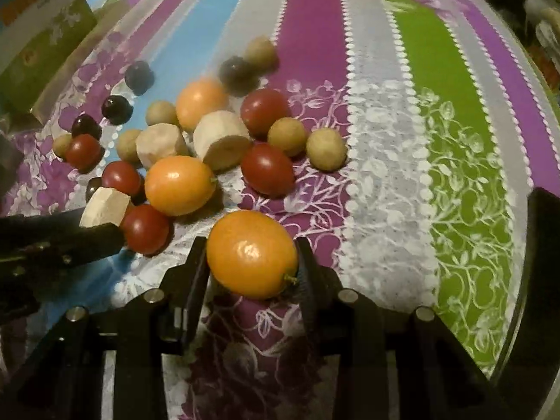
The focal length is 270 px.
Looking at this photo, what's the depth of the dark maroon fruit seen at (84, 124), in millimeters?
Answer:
~192 millimeters
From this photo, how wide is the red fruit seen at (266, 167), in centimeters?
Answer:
~3.1 centimeters
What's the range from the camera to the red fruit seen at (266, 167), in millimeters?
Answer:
~137 millimeters
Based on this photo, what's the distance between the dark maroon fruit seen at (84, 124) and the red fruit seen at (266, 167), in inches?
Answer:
~6.5 inches
